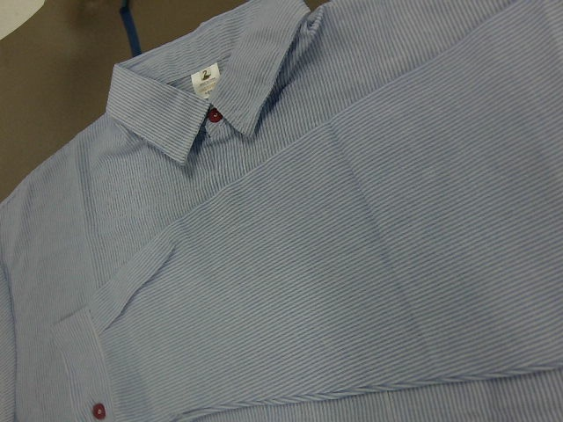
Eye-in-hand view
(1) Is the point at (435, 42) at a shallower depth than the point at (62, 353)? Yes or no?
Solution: yes
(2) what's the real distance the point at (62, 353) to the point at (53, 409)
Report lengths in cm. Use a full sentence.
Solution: The Euclidean distance from the point at (62, 353) to the point at (53, 409) measures 5.0 cm.
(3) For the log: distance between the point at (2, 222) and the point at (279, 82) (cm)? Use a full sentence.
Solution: Measured in 3D, the distance from the point at (2, 222) to the point at (279, 82) is 31.3 cm.
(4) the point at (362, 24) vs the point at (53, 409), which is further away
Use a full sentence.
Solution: Checking the point at (362, 24) against the point at (53, 409), the farther from the camera turns out to be the point at (53, 409).
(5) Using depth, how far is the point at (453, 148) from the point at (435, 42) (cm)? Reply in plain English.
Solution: Straight-line distance, the point at (453, 148) to the point at (435, 42): 7.2 cm.
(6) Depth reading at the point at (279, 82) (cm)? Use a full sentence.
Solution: Seen from the camera, the point at (279, 82) lies at a depth of 30.4 cm.
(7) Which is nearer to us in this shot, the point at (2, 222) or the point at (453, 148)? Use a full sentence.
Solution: Between the point at (453, 148) and the point at (2, 222), the nearer to the camera turns out to be the point at (453, 148).
